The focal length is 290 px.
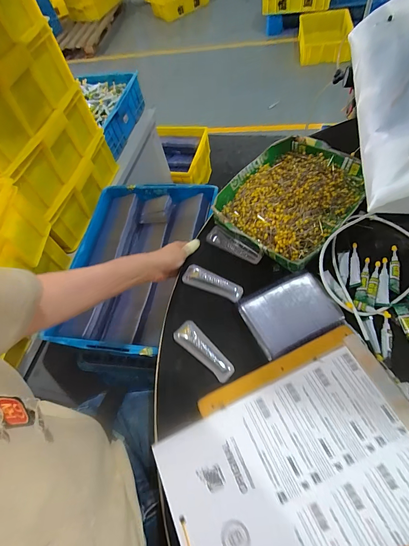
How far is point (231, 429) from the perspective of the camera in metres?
0.350

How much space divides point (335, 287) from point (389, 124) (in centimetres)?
23.2

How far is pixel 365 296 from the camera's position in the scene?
0.445 metres

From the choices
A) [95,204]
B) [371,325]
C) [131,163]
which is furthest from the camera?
[131,163]

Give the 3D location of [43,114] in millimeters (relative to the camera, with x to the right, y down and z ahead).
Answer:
(-396, -389, 716)

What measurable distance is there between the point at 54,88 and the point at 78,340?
0.621 m

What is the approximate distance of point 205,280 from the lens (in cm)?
49.2

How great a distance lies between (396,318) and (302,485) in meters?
0.263

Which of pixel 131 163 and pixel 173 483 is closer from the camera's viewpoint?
pixel 173 483

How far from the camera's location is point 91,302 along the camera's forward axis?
42.5cm

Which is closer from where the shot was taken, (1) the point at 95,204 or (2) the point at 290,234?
(2) the point at 290,234

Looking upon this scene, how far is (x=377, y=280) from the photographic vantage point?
45.7 cm

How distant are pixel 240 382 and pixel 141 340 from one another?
1.175 feet

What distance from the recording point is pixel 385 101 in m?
0.400

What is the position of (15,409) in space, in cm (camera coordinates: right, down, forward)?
(-13.6, 9.8, 21.0)

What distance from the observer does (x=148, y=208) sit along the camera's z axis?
88.3cm

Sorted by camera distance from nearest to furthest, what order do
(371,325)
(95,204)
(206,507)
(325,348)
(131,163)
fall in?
(206,507), (325,348), (371,325), (95,204), (131,163)

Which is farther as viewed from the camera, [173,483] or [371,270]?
[371,270]

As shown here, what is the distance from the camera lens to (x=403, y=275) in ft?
1.505

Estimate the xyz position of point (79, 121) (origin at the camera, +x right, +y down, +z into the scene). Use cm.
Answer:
(-33.6, -40.7, 78.4)

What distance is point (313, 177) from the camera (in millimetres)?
563

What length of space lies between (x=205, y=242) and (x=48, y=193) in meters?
0.464

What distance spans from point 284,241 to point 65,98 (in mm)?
664
